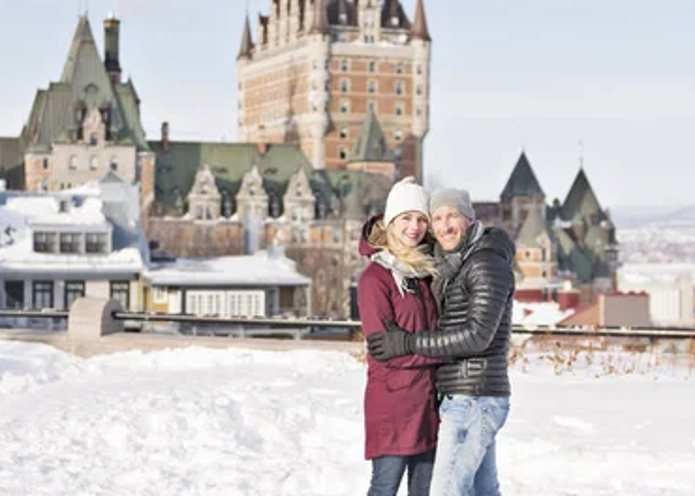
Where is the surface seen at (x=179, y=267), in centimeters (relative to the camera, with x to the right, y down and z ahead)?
(-772, 91, 6981)

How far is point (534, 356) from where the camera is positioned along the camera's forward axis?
1492 cm

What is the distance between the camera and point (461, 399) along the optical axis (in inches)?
250

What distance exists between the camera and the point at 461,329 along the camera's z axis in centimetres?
624

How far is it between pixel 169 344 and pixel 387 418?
9797mm

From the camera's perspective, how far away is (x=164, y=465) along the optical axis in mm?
9782

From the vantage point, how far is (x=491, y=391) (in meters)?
6.36

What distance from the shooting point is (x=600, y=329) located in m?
14.6

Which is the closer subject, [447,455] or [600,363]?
[447,455]

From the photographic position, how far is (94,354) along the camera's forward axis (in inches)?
645

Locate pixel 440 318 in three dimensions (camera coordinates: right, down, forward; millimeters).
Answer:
(389, 295, 6380)

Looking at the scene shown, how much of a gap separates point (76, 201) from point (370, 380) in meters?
62.5

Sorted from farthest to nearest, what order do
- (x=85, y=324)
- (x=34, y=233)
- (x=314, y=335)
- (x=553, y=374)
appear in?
1. (x=34, y=233)
2. (x=314, y=335)
3. (x=85, y=324)
4. (x=553, y=374)

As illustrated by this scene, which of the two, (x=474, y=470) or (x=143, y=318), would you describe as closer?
(x=474, y=470)

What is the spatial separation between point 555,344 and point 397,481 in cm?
938

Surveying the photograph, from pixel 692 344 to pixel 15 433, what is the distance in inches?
284

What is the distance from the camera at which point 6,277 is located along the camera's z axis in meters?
64.8

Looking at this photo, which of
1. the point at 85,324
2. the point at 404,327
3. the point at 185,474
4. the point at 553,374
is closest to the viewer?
the point at 404,327

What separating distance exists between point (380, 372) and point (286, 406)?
482 centimetres

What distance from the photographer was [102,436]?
10423mm

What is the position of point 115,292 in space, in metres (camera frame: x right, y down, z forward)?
(-10.06, 1.91, 65.88)

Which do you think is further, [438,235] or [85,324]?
[85,324]

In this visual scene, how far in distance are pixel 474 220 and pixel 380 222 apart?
410 millimetres
